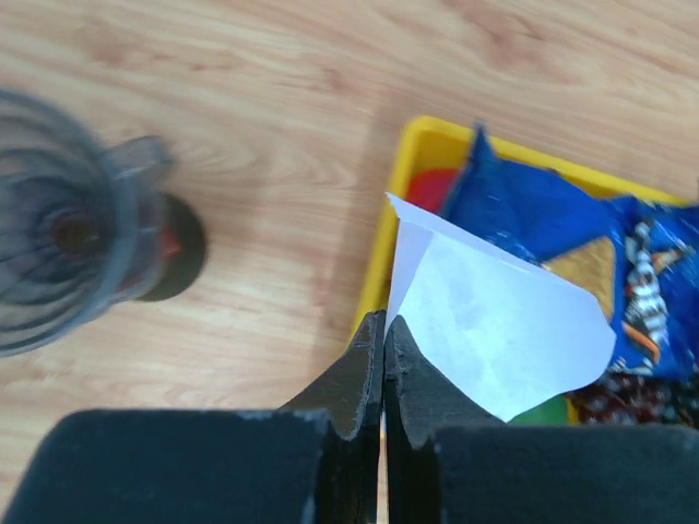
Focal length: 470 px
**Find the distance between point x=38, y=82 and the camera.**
It's roughly 39.3 cm from the lens.

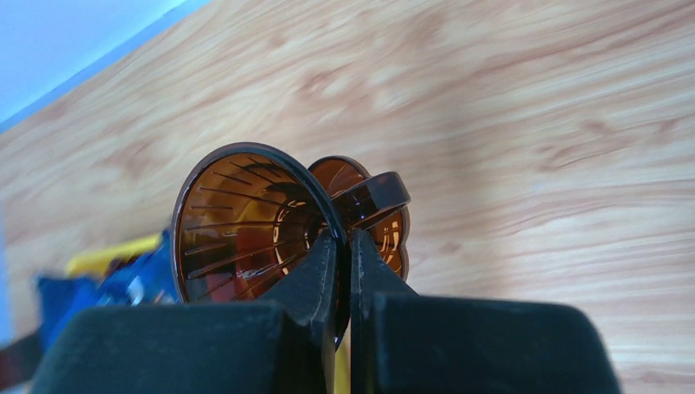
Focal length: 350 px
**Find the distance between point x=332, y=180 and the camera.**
It's roughly 16.7 cm from the lens.

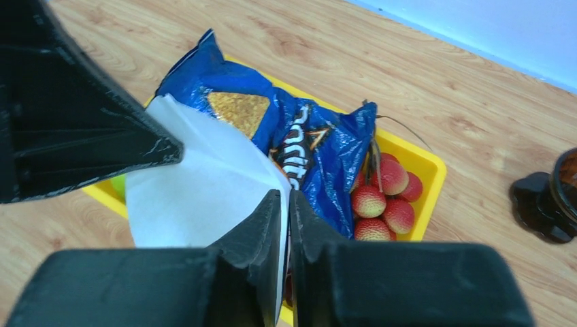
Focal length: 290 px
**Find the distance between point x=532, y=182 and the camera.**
It's roughly 39.7 cm from the lens.

